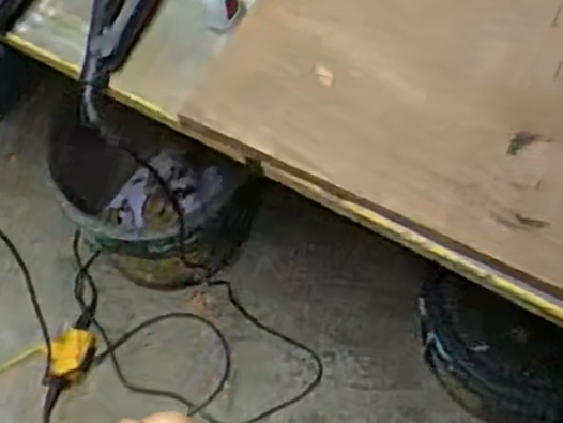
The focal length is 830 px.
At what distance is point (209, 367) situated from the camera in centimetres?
136.5

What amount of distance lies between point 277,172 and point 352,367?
0.739 meters

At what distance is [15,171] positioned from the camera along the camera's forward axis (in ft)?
4.949

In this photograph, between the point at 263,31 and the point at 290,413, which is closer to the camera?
the point at 263,31

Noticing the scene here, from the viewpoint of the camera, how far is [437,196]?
26.92 inches

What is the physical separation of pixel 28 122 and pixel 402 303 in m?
0.746

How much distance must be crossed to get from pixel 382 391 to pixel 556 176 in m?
0.779

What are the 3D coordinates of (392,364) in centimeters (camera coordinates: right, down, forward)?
(18.6, 25.7, 140.0)

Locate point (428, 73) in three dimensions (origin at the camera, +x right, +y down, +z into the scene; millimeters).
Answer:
(128, -120, 718)

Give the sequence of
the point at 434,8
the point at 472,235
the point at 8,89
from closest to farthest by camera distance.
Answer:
1. the point at 472,235
2. the point at 434,8
3. the point at 8,89

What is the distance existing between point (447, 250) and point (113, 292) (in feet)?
2.900

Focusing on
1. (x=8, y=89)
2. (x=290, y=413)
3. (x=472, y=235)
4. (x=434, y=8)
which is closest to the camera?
(x=472, y=235)

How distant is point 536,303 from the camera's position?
0.661 meters

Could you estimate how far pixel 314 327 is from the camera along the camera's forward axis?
1417mm

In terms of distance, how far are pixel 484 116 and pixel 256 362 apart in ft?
2.601

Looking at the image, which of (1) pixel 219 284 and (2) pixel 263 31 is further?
(1) pixel 219 284

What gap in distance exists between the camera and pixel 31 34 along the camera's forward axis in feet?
2.591

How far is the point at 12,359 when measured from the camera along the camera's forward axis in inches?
54.68

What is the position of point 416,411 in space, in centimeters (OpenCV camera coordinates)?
(22.0, 32.5, 135.5)

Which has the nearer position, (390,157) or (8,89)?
(390,157)

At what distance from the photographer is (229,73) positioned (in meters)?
0.745

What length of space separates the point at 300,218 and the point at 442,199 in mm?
746

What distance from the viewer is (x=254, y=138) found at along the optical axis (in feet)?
2.378
